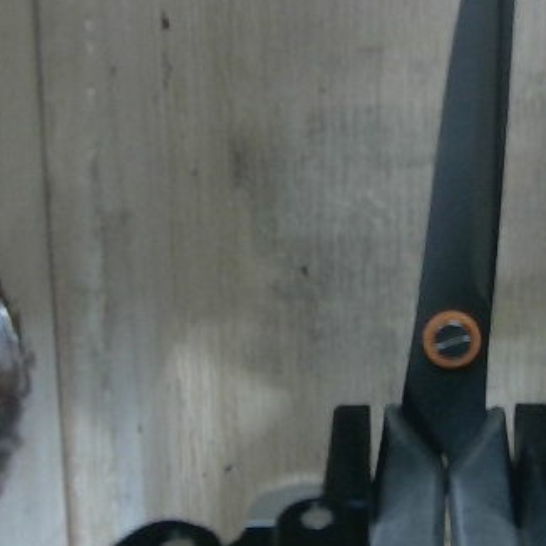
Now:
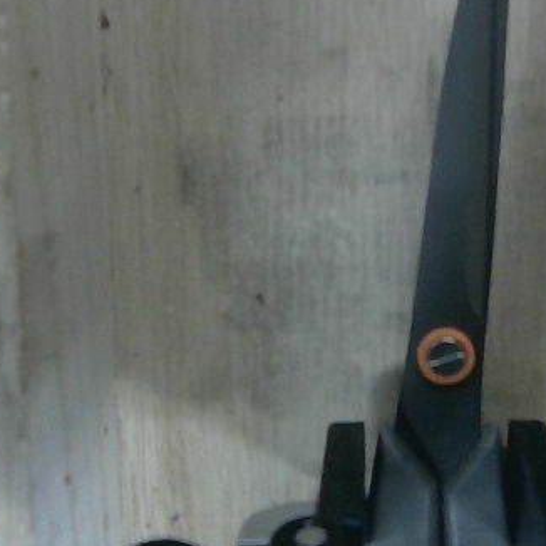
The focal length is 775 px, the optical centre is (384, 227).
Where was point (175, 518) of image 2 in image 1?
[228, 468]
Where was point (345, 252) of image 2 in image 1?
[381, 228]
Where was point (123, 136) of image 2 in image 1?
[182, 125]
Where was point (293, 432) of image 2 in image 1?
[335, 391]
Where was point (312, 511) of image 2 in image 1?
on the gripper
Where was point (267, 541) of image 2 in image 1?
on the gripper
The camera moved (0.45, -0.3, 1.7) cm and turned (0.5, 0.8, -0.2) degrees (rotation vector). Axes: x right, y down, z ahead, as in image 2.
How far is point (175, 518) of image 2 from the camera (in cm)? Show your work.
Same point in image 1: (228, 468)
Lens distortion: small
Without the rotation = (228, 468) rotated by (-0.5, -0.8, 0.2) degrees = (215, 476)
Shift in y = 476 - 518 = -42 px
Pixels from centre = 476 - 227 = 249 px
Depth = (focal length * move down - pixels from centre * move ahead) / shift = (775 * (-0.3) - 249 * 1.7) / (-42) = (-232.5 - 423.3) / (-42) = -655.8 / (-42) = 15.6 cm
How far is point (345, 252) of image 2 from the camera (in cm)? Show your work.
Same point in image 1: (381, 228)
Lens distortion: small
Without the rotation = (381, 228) rotated by (-0.5, -0.8, 0.2) degrees = (370, 235)
Shift in x = 370 - 345 = 25 px
Pixels from centre = 370 - 384 = -14 px
Depth = (focal length * move right - pixels from centre * move ahead) / shift = (775 * 0.45 - (-14) * 1.7) / 25 = (348.75 - (-23.8)) / 25 = 372.55 / 25 = 14.9 cm
